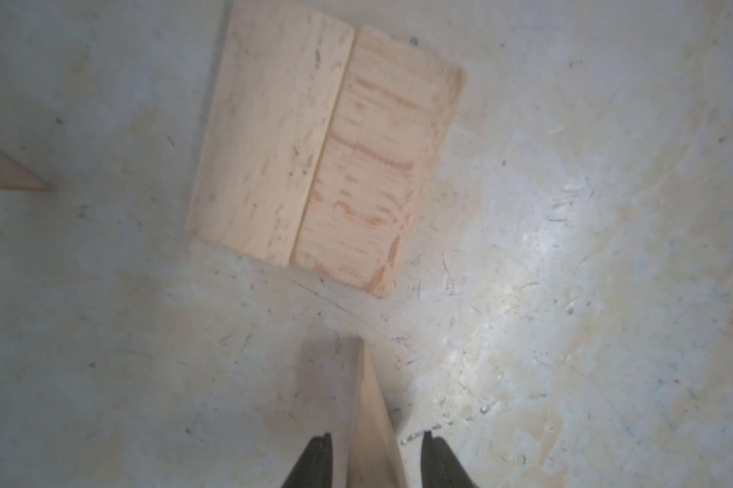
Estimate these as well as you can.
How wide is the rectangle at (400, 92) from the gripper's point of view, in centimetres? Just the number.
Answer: 2.8
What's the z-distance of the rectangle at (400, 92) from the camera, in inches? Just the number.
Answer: 2.9
